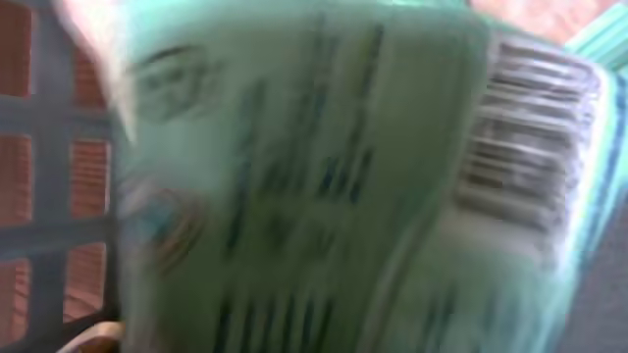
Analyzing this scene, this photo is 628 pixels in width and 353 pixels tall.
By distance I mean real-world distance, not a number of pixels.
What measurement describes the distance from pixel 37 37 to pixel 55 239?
6.0 centimetres

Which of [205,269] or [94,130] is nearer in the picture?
[205,269]

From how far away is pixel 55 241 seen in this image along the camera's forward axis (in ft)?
0.324

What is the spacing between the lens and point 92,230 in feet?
0.352

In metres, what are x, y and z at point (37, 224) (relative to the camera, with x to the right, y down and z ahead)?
(-0.083, 0.014, 0.094)

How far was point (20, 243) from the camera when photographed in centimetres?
9.1

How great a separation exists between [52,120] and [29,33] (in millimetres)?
24

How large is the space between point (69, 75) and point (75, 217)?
0.146 feet

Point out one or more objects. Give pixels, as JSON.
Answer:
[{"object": "green packet", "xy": [293, 196]}]

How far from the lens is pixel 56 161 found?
0.097 meters

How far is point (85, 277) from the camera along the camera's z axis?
106 mm

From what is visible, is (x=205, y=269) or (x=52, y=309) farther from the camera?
(x=52, y=309)

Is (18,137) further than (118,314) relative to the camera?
No

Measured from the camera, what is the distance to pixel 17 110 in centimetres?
8.7

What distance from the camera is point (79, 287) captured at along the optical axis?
0.105m

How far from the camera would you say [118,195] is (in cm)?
11.2

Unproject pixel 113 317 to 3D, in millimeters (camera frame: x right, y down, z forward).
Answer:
(-73, 50, 114)
